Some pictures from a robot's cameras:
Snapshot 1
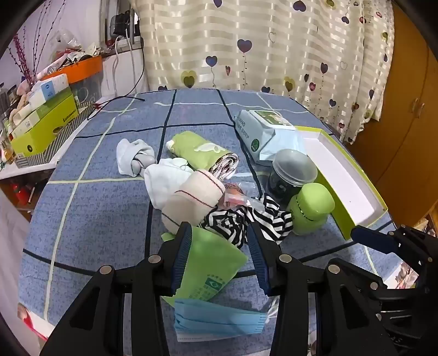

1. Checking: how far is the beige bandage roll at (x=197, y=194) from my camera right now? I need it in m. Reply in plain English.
The z-distance from the camera to the beige bandage roll at (x=197, y=194) is 0.182 meters.
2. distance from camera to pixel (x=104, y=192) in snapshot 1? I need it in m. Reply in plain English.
The z-distance from the camera to pixel (x=104, y=192) in snapshot 1 is 0.229 meters.
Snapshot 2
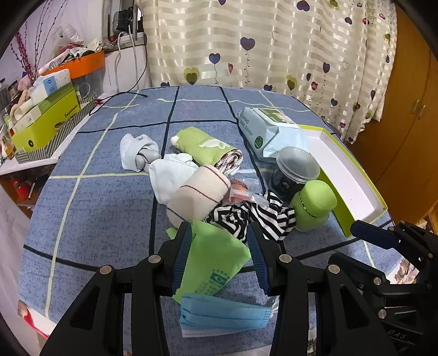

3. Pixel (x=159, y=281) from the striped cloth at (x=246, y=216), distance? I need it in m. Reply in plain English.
Measured in 3D, the distance from pixel (x=159, y=281) to the striped cloth at (x=246, y=216) is 0.148 meters.
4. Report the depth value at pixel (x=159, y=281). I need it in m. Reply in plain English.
The distance between the camera and pixel (x=159, y=281) comes out to 0.065 meters.
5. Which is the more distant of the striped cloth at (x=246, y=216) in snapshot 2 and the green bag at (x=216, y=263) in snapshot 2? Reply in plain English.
Between the striped cloth at (x=246, y=216) in snapshot 2 and the green bag at (x=216, y=263) in snapshot 2, the greater distance from the camera belongs to the striped cloth.
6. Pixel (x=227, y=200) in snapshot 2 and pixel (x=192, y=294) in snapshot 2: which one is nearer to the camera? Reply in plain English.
Of pixel (x=227, y=200) in snapshot 2 and pixel (x=192, y=294) in snapshot 2, nearest the camera position is pixel (x=192, y=294) in snapshot 2.
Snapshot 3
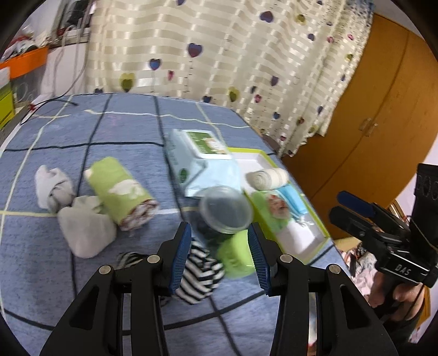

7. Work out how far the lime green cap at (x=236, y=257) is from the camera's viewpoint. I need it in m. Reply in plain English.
The estimated depth of the lime green cap at (x=236, y=257) from the camera is 0.171 meters.
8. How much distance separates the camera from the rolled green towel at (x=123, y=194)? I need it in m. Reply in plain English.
By my estimate, the rolled green towel at (x=123, y=194) is 0.172 meters from the camera.
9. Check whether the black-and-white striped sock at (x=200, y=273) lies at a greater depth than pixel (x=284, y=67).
No.
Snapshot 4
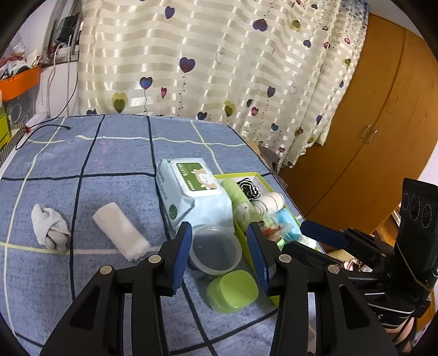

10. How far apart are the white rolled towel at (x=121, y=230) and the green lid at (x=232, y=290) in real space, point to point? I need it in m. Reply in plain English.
The actual distance between the white rolled towel at (x=121, y=230) and the green lid at (x=232, y=290) is close to 0.173 meters.
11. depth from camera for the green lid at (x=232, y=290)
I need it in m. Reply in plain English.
Measured from the camera, the green lid at (x=232, y=290) is 0.167 meters away.
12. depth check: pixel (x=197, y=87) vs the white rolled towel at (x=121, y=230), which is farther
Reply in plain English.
Of the two, pixel (x=197, y=87) and the white rolled towel at (x=121, y=230), the farther is pixel (x=197, y=87).
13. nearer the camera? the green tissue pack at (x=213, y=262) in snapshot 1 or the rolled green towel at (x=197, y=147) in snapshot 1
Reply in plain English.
Between the green tissue pack at (x=213, y=262) in snapshot 1 and the rolled green towel at (x=197, y=147) in snapshot 1, the lens is nearest to the green tissue pack.
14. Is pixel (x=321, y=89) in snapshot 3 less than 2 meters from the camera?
Yes.
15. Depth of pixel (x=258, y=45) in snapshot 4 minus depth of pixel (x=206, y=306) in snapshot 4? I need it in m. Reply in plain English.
Relative to pixel (x=206, y=306) in snapshot 4, pixel (x=258, y=45) in snapshot 4 is further back by 0.309 meters.
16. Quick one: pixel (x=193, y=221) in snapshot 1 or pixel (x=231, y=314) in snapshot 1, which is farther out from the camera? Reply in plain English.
Of the pair pixel (x=231, y=314) in snapshot 1 and pixel (x=193, y=221) in snapshot 1, the one farther out is pixel (x=193, y=221) in snapshot 1.
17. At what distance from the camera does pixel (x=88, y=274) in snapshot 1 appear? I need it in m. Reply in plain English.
Pixel (x=88, y=274) in snapshot 1 lies at roughly 0.142 meters from the camera.
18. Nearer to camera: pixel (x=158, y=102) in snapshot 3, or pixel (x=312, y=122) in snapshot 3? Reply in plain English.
Of pixel (x=158, y=102) in snapshot 3 and pixel (x=312, y=122) in snapshot 3, the camera is closer to pixel (x=158, y=102) in snapshot 3.
